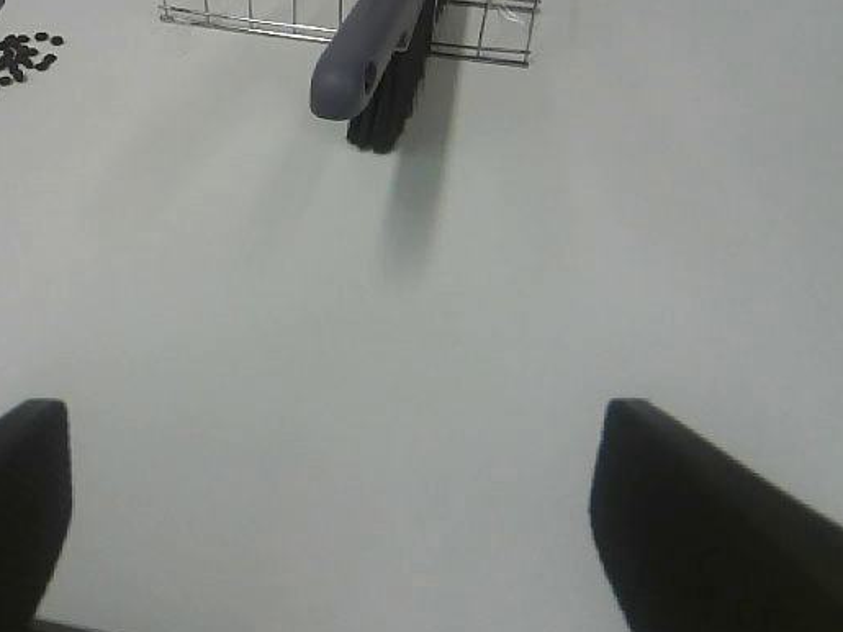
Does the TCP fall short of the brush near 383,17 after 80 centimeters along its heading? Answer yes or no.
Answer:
No.
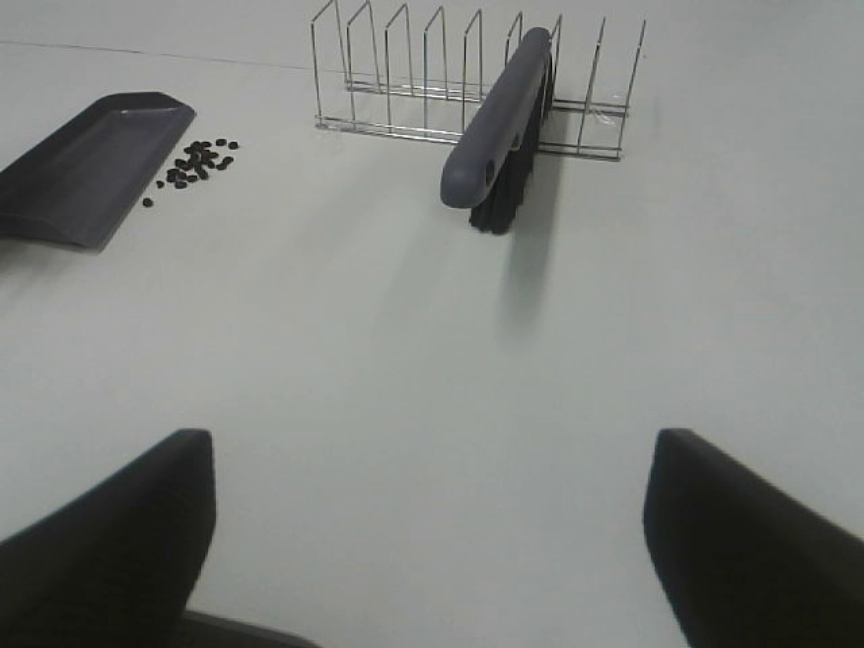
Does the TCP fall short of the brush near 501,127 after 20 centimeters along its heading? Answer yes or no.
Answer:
Yes.
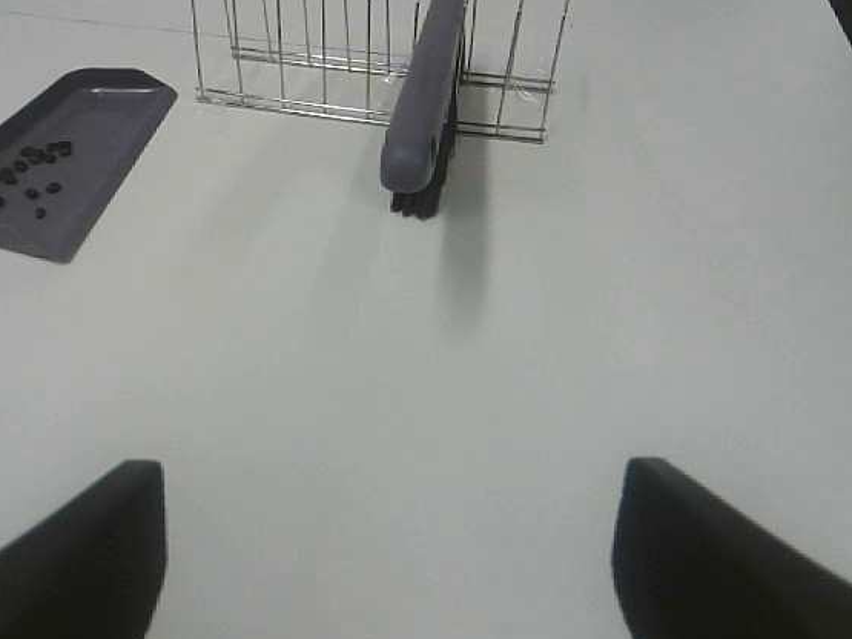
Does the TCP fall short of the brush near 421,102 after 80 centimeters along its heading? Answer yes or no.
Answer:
No.
